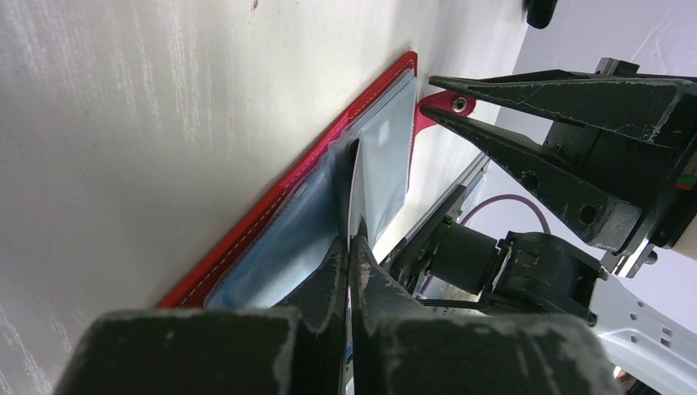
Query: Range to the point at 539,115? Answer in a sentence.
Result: Its depth is about 16.6 cm.
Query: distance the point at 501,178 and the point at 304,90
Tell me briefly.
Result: Roughly 58.8 cm.
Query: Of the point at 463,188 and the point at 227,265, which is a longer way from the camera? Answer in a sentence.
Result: The point at 463,188 is the farther one.
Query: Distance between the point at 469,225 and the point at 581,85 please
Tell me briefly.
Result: Approximately 57.6 cm.
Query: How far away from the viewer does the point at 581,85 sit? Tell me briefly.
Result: Around 14.7 cm.
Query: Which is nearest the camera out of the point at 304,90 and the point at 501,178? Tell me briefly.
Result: The point at 304,90.
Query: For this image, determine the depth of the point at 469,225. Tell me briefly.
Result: 69.9 cm or so.
